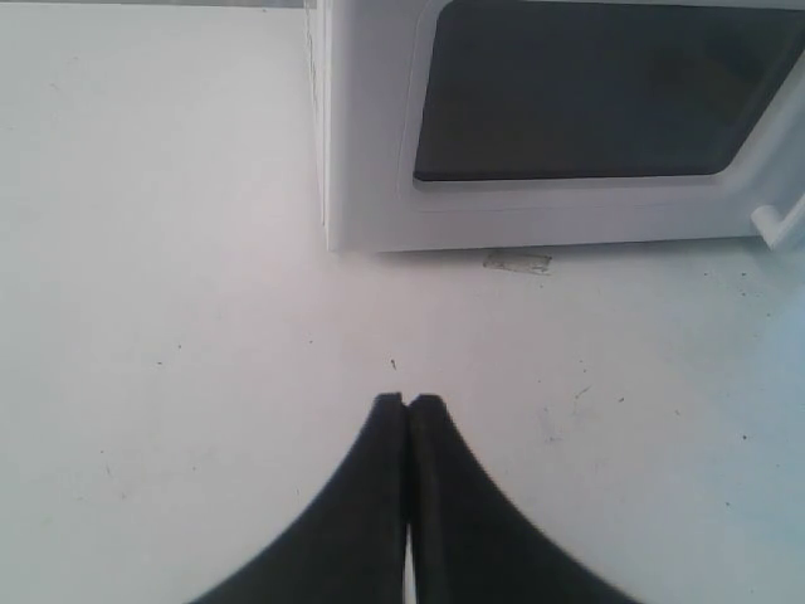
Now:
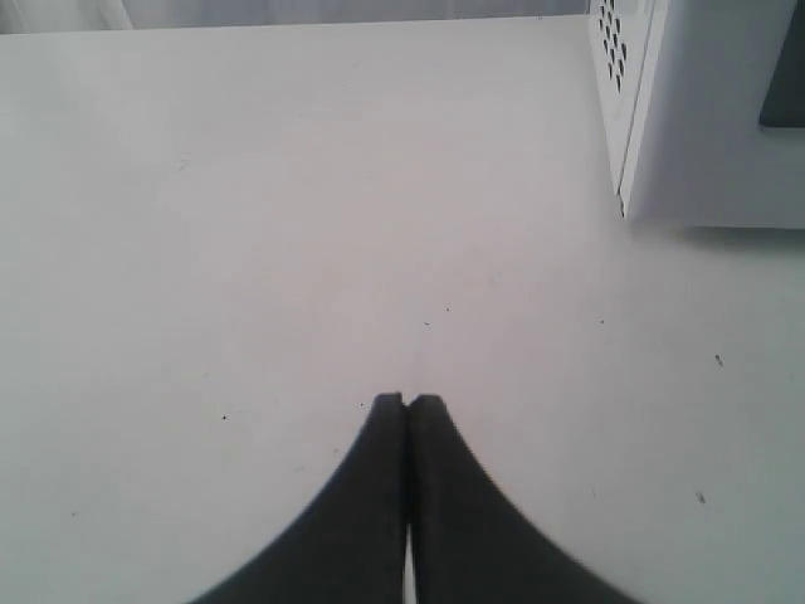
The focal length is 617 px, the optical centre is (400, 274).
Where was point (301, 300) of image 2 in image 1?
[31, 356]
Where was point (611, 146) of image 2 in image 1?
[317, 178]
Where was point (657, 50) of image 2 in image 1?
[327, 134]
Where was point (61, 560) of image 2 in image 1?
out of view
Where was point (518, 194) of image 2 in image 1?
[242, 220]
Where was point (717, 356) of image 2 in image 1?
[393, 361]
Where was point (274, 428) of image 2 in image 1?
[18, 493]
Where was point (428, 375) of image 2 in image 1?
[163, 416]
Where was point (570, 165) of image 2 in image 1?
[288, 186]
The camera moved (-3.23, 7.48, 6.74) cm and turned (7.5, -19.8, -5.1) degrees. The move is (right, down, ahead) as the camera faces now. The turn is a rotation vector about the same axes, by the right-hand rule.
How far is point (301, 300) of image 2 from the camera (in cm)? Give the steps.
In image 1: (31, 356)
Lens distortion: small
Corrected for the turn = (31, 356) rotated by (-7.5, 19.8, 5.1) degrees = (266, 403)
Shift in y = 403 - 300 = 103 px
Pixels from centre = 403 - 274 = 129 px
Depth = (focal length × move down - pixels from centre × move ahead) / shift = (617 × 7.48 - 129 × 6.74) / 103 = (4615.16 - 869.46) / 103 = 3745.7 / 103 = 36.4 cm
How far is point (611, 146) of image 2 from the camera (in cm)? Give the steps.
In image 1: (317, 178)
Lens distortion: small
Corrected for the turn = (317, 178) rotated by (-7.5, 19.8, 5.1) degrees = (538, 262)
Shift in y = 262 - 146 = 116 px
Pixels from centre = 262 - 274 = -12 px
Depth = (focal length × move down - pixels from centre × move ahead) / shift = (617 × 7.48 - (-12) × 6.74) / 116 = (4615.16 - (-80.88)) / 116 = 4696.04 / 116 = 40.5 cm
